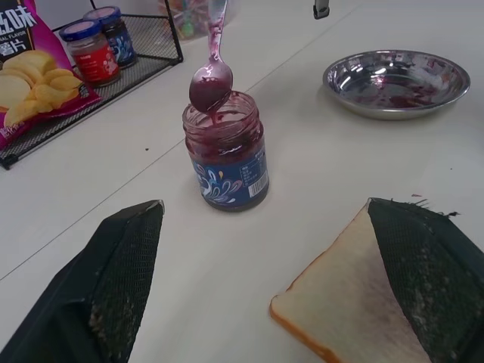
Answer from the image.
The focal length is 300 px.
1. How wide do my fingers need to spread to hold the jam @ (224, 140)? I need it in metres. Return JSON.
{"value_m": 0.052}
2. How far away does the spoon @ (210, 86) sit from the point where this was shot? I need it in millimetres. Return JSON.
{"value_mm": 191}
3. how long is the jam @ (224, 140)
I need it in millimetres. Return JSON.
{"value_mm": 77}
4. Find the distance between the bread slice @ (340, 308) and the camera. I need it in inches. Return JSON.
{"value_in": 6.3}
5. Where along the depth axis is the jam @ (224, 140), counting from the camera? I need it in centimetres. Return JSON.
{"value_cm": 19.2}
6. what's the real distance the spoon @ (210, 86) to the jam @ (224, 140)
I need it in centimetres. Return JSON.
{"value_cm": 3.6}
